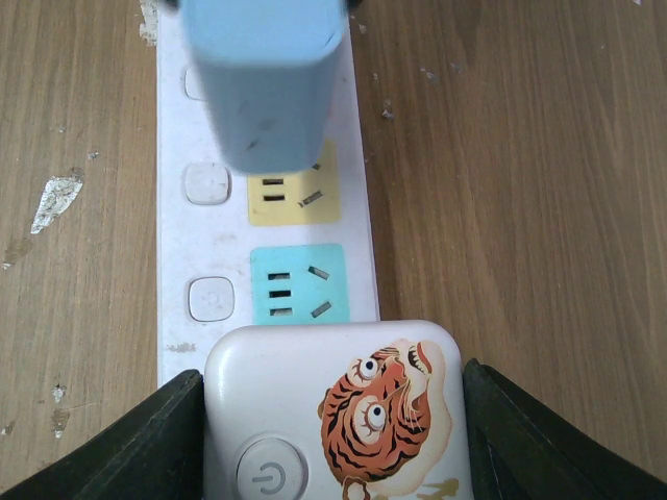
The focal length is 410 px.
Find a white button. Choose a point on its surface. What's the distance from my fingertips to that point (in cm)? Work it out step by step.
Where the fingertips would meet: pixel (337, 391), depth ≈ 9.6 cm
White button: pixel (269, 473), depth ≈ 7.7 cm
Ahead = object depth - fingertip depth = 7.7 - 9.6 = -1.9 cm
Right of the fingertips ≈ -1.3 cm
Down from the fingertips ≈ 0.9 cm
Straight-line distance = sqrt(ahead^2 + right^2 + down^2) = sqrt((-1.9)^2 + (-1.3)^2 + 0.9^2) = 2.5 cm
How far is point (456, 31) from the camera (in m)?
0.21
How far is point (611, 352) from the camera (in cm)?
19.1
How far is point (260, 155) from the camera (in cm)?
9.4
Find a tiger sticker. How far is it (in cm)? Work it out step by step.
Position in the image: (386, 417)
Edges: (322, 427), (449, 412)
Size in pixels = sqrt((449 - 322)^2 + (427 - 412)^2) = 128 px
Physical size ≈ 2.7 cm
Depth = focal length * physical size / size in pixels = 410 * 2.7 / 128 = 8.6 cm
